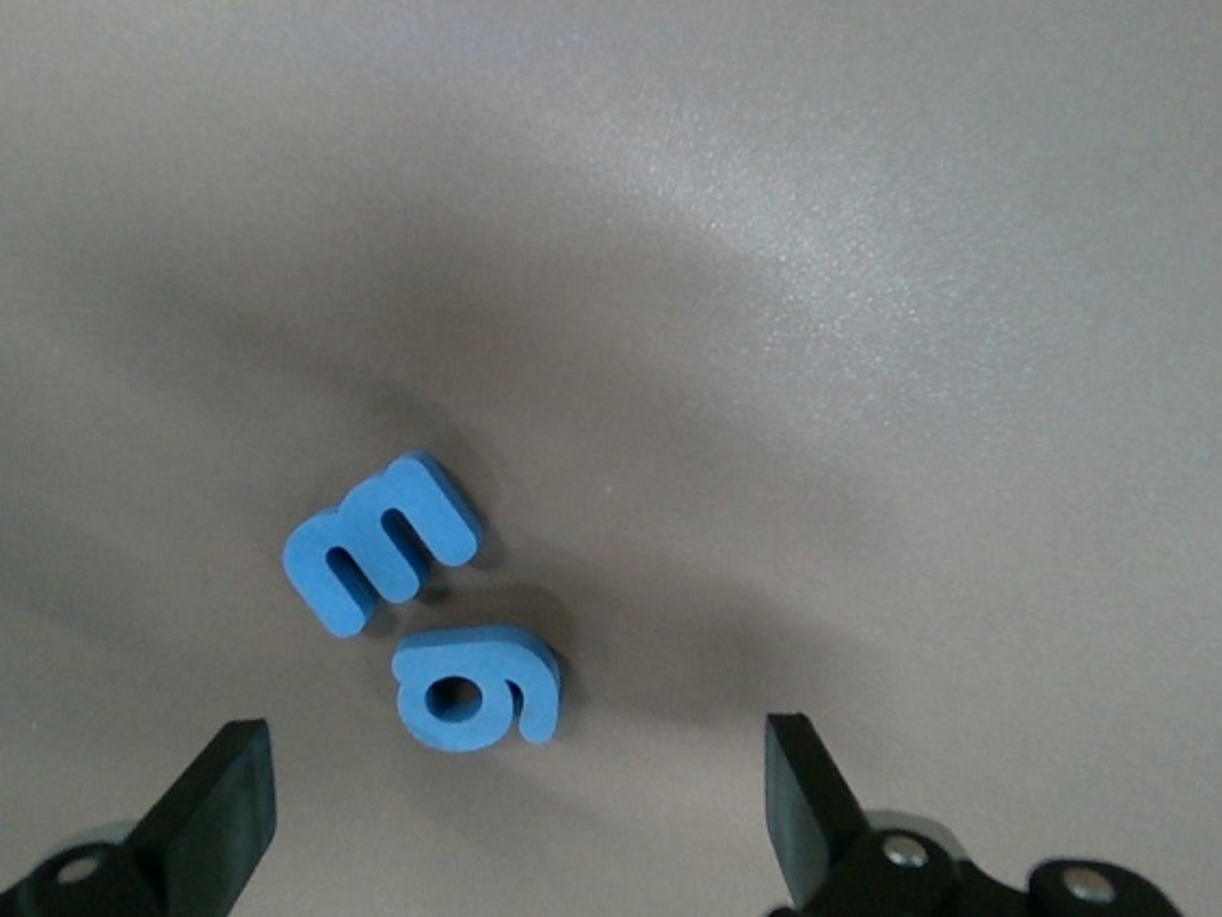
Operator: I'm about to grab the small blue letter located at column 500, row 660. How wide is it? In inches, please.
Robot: 1.3 in.
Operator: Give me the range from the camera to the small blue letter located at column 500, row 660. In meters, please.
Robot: 0.166 m.
